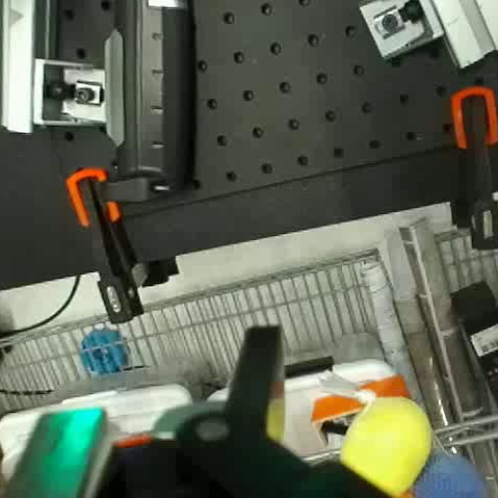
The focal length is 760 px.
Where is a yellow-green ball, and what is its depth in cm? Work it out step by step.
Pixel: (388, 438)
Opposite edges: (356, 419), (425, 464)
Size in pixels = sqrt((425 - 356)^2 + (464 - 419)^2) = 82 px
Actual size ≈ 6.3 cm
Distance from the camera = focal length * actual size / size in pixels = 760 * 6.3 / 82 = 58.4 cm
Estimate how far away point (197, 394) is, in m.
1.206
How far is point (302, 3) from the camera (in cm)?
50.5
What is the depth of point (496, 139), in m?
0.515
